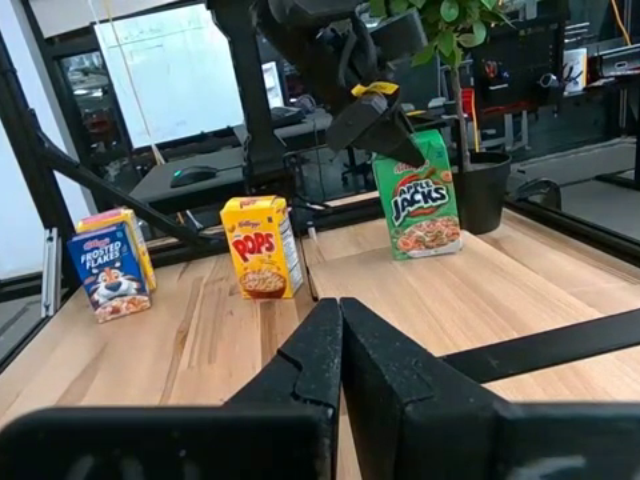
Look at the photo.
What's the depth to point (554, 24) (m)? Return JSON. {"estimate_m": 2.45}
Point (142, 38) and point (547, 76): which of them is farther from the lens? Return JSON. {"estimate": "point (142, 38)"}
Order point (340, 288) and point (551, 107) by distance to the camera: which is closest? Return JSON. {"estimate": "point (340, 288)"}
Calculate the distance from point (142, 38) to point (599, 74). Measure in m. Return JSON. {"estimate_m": 3.18}
